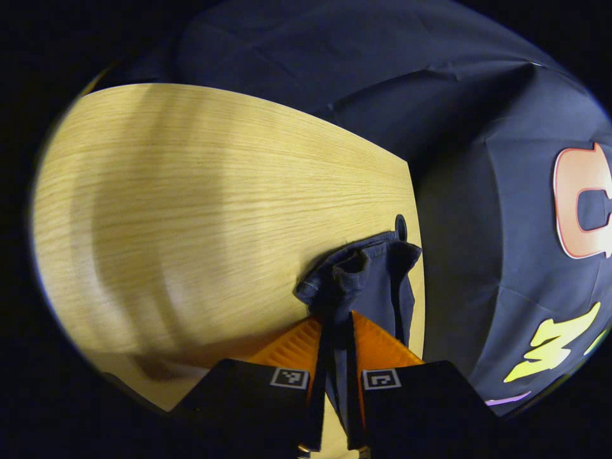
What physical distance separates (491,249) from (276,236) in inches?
16.14

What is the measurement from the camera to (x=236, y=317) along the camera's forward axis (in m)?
0.09

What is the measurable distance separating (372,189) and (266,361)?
8.62 inches

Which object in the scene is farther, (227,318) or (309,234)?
(309,234)

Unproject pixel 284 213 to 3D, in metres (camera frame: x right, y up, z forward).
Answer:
(-0.014, 0.011, 0.126)

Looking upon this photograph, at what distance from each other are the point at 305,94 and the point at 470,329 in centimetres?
77.0

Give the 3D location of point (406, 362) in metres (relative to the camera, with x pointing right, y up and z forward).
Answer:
(0.042, -0.070, 0.066)

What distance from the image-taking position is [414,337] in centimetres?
33.7

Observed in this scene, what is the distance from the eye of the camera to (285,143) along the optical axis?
13.1cm

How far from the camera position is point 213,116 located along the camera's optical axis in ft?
0.30

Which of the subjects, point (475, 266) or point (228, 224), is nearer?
point (228, 224)

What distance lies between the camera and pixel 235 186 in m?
0.10

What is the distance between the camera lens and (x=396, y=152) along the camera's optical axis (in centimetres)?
40.9

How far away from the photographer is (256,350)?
9.6 centimetres

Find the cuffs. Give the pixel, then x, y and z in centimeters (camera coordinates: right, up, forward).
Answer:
(331, 279), at (1.7, -3.9, 13.4)

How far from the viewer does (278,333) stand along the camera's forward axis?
11.0 cm

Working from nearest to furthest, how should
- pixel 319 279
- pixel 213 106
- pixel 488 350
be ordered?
pixel 213 106 < pixel 319 279 < pixel 488 350

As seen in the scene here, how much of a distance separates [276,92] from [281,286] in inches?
20.30
